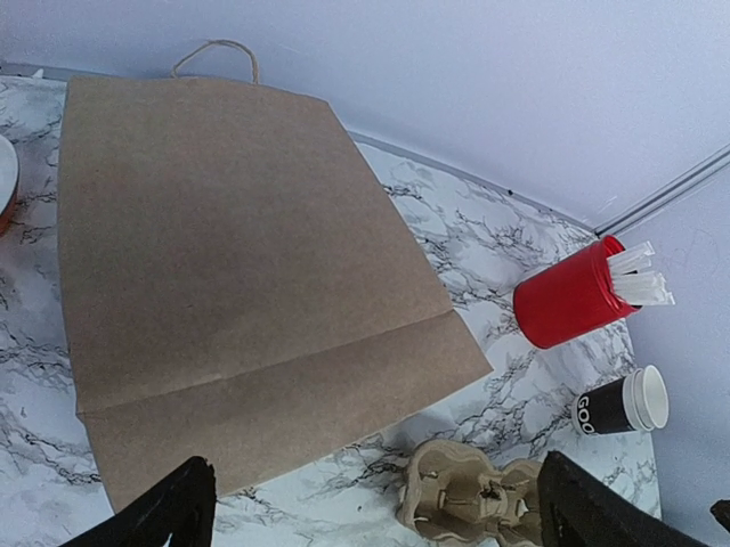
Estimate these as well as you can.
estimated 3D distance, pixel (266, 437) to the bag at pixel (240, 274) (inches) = 3.6
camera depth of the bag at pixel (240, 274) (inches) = 8.3
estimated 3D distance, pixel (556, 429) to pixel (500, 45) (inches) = 19.7
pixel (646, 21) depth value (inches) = 13.2
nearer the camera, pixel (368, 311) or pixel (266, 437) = pixel (266, 437)
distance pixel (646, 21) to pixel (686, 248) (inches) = 20.5
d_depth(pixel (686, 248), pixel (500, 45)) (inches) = 9.8
